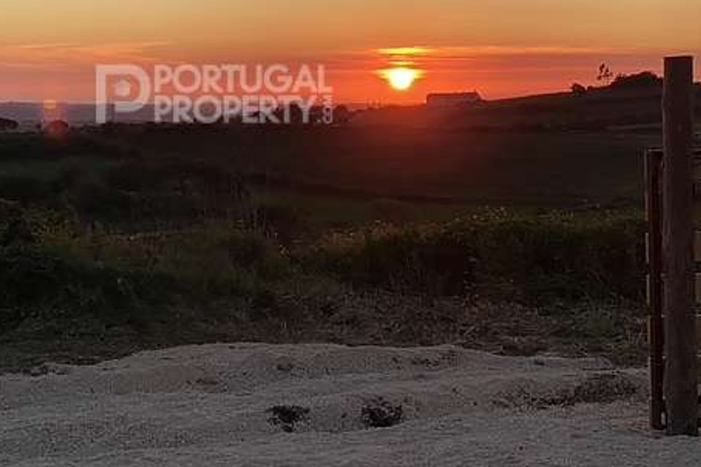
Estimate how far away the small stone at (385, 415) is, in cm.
689.5
